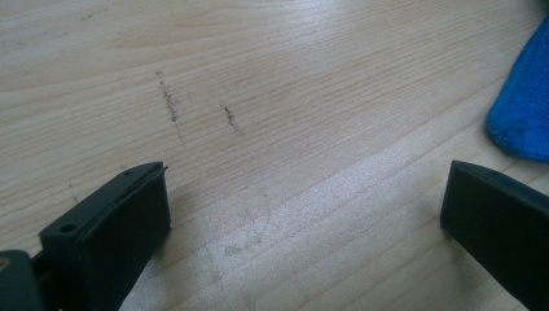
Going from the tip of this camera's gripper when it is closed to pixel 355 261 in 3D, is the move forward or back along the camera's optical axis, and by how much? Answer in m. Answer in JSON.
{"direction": "back", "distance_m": 0.023}

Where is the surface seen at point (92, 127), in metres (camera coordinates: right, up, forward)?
(-0.074, 0.011, 0.114)

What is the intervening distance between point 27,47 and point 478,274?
209 millimetres

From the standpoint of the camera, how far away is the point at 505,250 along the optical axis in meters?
0.07

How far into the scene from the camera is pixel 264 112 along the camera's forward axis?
116 millimetres

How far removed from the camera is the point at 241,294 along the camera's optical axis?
87 mm

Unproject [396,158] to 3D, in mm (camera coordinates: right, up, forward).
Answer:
(46, -1, 106)

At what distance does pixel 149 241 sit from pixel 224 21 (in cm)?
11.3

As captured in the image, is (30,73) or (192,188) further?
(30,73)

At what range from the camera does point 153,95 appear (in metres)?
0.12

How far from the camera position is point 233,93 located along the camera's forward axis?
12.1 centimetres

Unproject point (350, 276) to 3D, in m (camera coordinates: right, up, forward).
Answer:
(0.024, -0.038, 0.089)

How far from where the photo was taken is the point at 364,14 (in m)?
0.14

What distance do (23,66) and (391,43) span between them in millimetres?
172

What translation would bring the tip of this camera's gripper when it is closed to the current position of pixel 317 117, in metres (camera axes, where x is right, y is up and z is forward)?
(0.008, 0.023, 0.001)

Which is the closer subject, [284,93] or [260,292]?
[260,292]

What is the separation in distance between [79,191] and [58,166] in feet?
0.05

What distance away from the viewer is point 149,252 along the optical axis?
7.3cm

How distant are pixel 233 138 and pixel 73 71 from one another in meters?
0.08

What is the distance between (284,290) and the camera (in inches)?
3.43

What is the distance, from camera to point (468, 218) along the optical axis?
0.247ft

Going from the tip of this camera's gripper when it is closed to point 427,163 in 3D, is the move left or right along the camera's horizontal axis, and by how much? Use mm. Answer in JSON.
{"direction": "right", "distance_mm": 48}

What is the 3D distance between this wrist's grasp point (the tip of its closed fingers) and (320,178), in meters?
0.01

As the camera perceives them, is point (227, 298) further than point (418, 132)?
No

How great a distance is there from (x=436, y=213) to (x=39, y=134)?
6.10 inches
